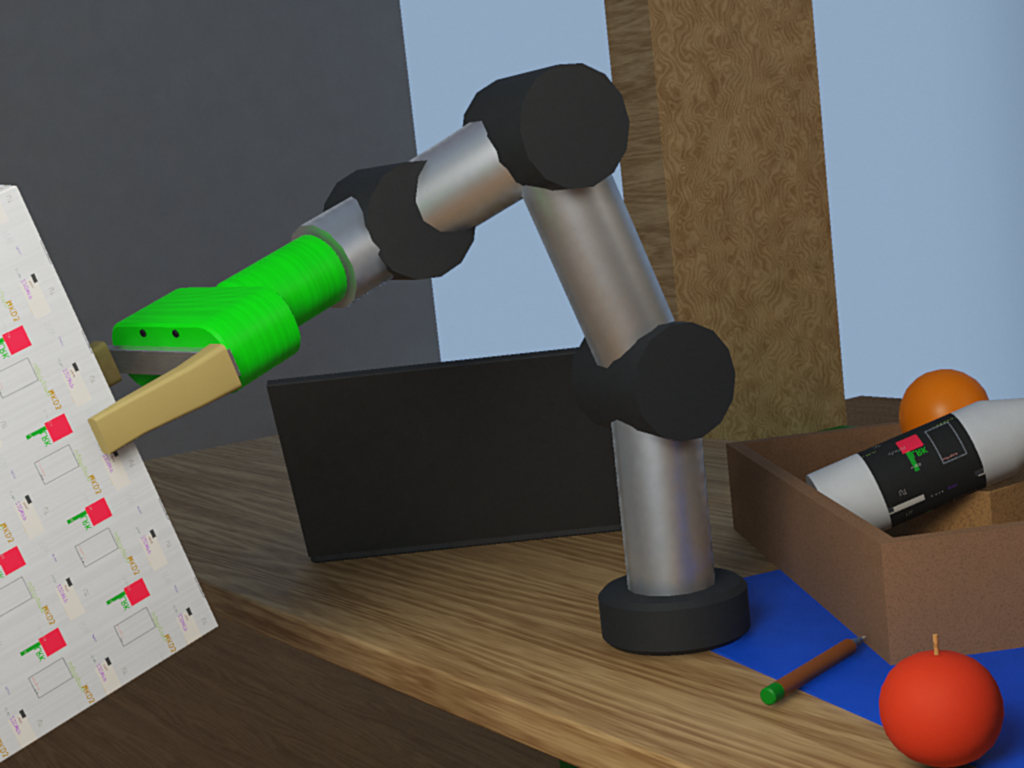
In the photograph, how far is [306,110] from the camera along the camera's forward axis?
5.88 metres

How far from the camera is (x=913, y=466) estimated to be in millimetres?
1127

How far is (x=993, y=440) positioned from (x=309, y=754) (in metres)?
2.40

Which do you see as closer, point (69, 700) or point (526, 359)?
point (69, 700)

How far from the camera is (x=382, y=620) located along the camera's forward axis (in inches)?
46.29

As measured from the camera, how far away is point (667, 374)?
38.86 inches

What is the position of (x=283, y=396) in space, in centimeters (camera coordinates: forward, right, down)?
(127.3, -18.6, 1.0)

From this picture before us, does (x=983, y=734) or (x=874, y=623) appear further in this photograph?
(x=874, y=623)

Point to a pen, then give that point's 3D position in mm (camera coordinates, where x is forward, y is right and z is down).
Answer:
(809, 670), at (923, 176, 169)

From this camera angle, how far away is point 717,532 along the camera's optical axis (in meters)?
1.34

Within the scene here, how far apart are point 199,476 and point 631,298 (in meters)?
1.07

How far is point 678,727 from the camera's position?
0.88m

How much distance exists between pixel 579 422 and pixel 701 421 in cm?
31.3

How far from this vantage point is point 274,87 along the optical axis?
18.783ft

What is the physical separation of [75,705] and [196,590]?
0.09 meters

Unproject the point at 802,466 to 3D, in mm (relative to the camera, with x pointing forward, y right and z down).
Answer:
(1325, 246, 70)

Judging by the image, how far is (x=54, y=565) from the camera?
2.706 ft
